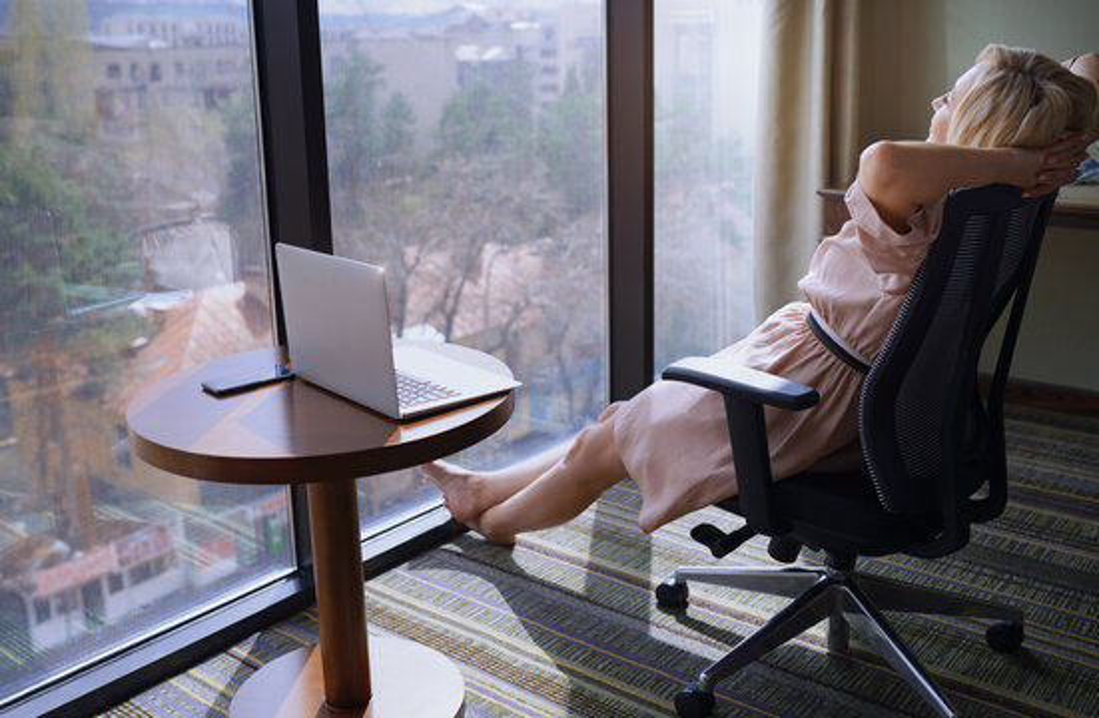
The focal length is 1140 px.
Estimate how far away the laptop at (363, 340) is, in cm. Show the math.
Endpoints: (279, 281), (520, 386)
Real span ≈ 39.7 cm
Span in the image = sqrt((520 - 279)^2 + (386 - 281)^2) = 263 px
Depth = focal length * real span / span in the image = 1140 * 39.7 / 263 = 172.1 cm
